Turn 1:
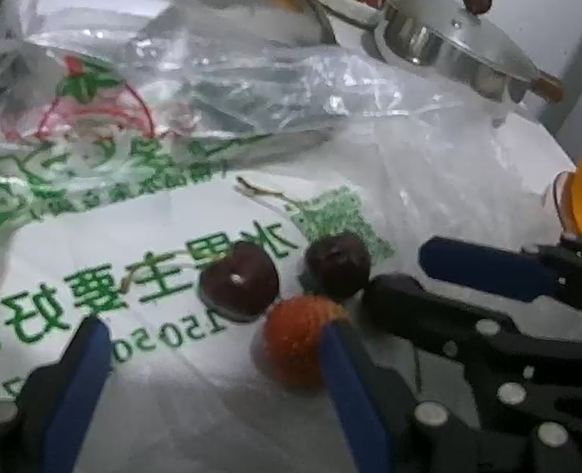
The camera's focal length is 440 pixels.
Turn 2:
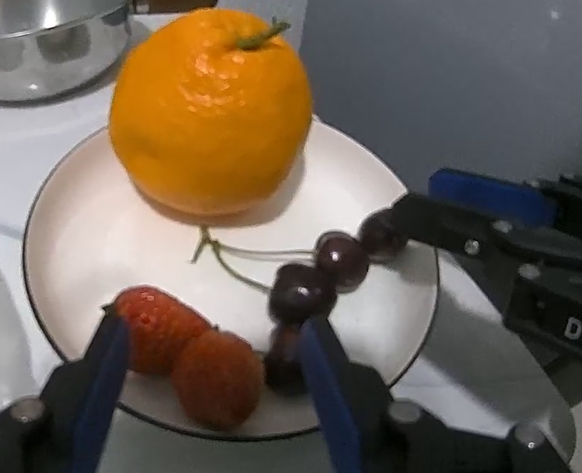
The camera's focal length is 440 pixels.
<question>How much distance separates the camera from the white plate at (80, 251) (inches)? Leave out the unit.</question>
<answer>7.3</answer>
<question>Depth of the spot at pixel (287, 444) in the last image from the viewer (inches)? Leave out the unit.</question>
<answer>6.4</answer>
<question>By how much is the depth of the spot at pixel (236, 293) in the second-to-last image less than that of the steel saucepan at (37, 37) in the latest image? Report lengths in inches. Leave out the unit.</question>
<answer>2.8</answer>
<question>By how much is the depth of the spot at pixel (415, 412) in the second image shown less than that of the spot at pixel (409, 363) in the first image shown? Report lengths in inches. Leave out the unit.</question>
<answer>3.7</answer>
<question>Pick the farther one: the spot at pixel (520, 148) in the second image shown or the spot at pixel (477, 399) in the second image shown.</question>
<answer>spot at pixel (520, 148) in the second image shown</answer>
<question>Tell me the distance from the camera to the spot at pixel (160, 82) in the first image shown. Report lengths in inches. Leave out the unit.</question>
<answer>6.6</answer>
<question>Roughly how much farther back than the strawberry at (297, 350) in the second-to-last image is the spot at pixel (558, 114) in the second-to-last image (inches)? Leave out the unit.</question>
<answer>26.2</answer>
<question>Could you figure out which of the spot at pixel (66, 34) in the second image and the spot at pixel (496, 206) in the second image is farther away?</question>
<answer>spot at pixel (66, 34) in the second image</answer>
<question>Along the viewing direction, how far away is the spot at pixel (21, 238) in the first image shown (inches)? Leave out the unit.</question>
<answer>5.9</answer>
